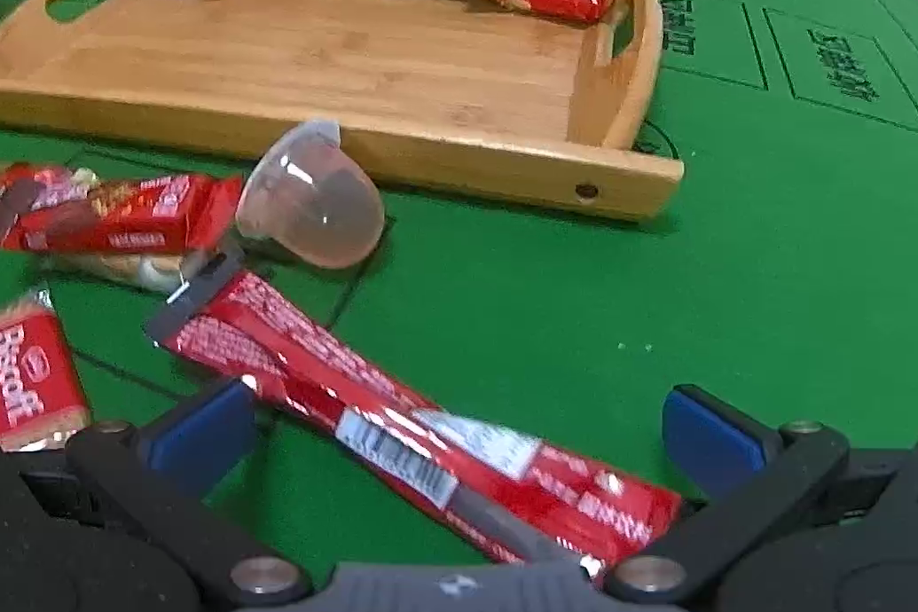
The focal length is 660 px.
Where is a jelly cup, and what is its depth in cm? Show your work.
Location: (314, 202)
Endpoints: (255, 168), (385, 217)
Size in the image = sqrt((385 - 255)**2 + (217 - 168)**2) = 139 px
Real size ~ 4.4 cm
Distance from the camera = focal length * real size / size in the image = 660 * 4.4 / 139 = 20.9 cm
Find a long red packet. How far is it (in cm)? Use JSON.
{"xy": [380, 396], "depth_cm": 14.9}
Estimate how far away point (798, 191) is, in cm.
26.4
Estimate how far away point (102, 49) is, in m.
0.332
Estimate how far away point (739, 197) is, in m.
0.258
